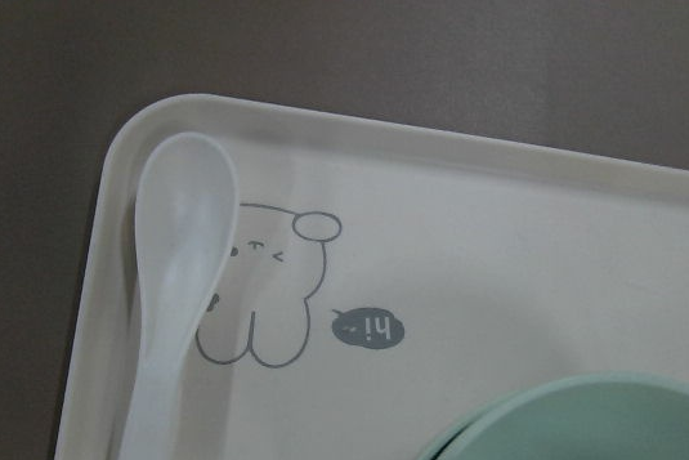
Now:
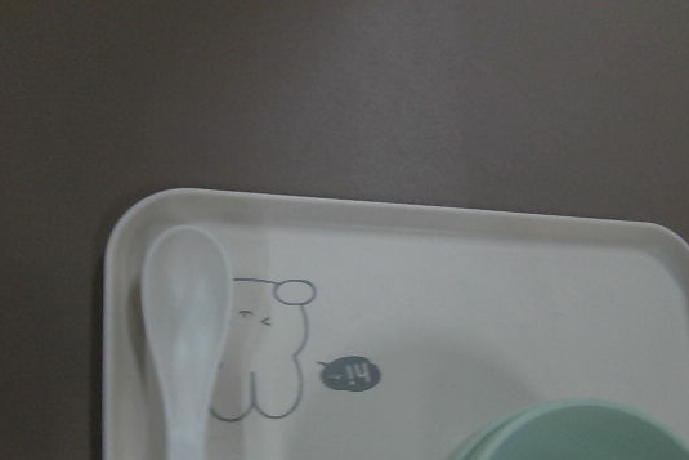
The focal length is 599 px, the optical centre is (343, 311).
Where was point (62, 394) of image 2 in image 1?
[42, 309]
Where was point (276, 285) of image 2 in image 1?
[296, 216]
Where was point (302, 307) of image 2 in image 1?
[322, 244]
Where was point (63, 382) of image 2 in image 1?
[46, 295]
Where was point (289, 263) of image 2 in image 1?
[314, 192]
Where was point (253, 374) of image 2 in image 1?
[255, 314]
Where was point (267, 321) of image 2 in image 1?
[279, 256]
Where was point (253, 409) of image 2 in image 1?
[247, 353]
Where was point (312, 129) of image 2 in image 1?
[364, 40]
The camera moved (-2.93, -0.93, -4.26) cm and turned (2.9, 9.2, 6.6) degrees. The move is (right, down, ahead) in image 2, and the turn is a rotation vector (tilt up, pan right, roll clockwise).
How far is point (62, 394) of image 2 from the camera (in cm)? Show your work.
In image 1: (42, 309)
Lens distortion: small
With the camera's turn undone = (42, 309) rotated by (-2.9, -9.2, -6.6) degrees = (-87, 385)
Shift in x = -87 - 62 = -149 px
Pixels from centre = -87 - 343 = -430 px
Depth = (focal length * move right - pixels from centre * move ahead) / shift = (599 * (-2.93) - (-430) * (-4.26)) / (-149) = (-1755.07 - 1831.8) / (-149) = -3586.87 / (-149) = 24.1 cm
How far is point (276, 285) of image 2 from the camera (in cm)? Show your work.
In image 1: (296, 216)
Lens distortion: small
With the camera's turn undone = (296, 216) rotated by (-2.9, -9.2, -6.6) degrees = (189, 256)
Shift in x = 189 - 276 = -87 px
Pixels from centre = 189 - 343 = -154 px
Depth = (focal length * move right - pixels from centre * move ahead) / shift = (599 * (-2.93) - (-154) * (-4.26)) / (-87) = (-1755.07 - 656.04) / (-87) = -2411.11 / (-87) = 27.7 cm
